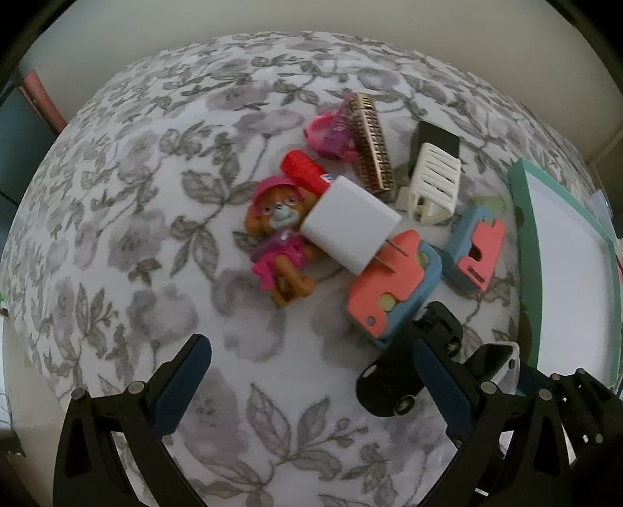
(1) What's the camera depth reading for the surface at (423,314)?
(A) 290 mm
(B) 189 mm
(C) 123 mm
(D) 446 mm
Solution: C
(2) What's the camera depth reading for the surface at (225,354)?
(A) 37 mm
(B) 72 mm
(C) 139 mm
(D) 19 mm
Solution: C
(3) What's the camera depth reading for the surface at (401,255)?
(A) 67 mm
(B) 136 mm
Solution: B
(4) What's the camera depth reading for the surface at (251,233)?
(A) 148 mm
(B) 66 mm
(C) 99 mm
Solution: A
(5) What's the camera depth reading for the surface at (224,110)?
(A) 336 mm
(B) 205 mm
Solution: B
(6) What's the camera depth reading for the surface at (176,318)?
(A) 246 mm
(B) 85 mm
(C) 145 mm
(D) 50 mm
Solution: C
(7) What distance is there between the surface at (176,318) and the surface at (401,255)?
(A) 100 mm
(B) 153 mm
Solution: B
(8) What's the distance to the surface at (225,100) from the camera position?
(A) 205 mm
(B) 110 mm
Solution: A
